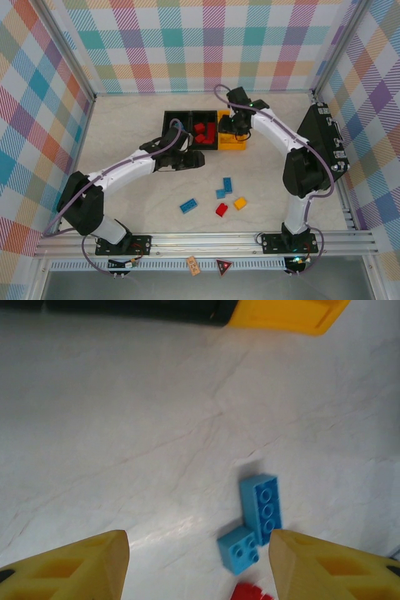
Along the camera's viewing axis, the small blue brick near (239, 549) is 0.221 metres out.
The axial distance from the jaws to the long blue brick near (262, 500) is 0.120 metres.
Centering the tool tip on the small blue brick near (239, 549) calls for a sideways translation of 0.039 metres to the right.
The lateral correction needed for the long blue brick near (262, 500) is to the right.
